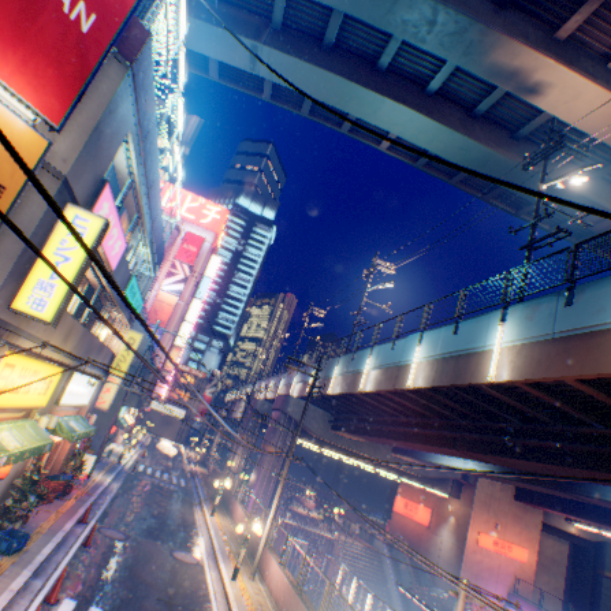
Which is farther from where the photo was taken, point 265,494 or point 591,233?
point 265,494

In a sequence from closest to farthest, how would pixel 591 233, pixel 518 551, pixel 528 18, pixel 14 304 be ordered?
1. pixel 14 304
2. pixel 528 18
3. pixel 591 233
4. pixel 518 551

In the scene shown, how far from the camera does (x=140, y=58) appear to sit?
31.0ft

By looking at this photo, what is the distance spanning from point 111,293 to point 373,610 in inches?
1214

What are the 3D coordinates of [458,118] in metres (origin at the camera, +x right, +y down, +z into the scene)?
(8.01, -9.95, 23.48)

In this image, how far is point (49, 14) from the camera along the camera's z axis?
7.53 m

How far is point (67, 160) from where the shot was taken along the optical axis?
835 centimetres

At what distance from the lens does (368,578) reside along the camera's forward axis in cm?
3545

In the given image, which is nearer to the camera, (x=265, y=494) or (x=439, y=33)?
(x=439, y=33)

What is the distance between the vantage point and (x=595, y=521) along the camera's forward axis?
31.3 meters

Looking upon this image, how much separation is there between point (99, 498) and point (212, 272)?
40915 mm

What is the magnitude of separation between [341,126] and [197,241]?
34.9 meters

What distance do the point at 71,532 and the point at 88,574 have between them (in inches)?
138

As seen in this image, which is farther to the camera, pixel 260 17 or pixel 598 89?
pixel 260 17

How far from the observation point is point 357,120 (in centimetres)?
2687

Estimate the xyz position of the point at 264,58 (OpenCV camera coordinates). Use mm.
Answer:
(-2190, -12882, 22207)

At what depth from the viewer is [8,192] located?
7340 mm

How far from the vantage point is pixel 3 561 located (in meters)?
11.8

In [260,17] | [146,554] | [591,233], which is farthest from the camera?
[591,233]

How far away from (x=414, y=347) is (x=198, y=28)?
19.1 meters

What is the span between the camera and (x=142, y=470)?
35216mm

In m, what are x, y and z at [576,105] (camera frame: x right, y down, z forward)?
(11.82, -8.82, 19.88)

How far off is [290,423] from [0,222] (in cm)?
3001
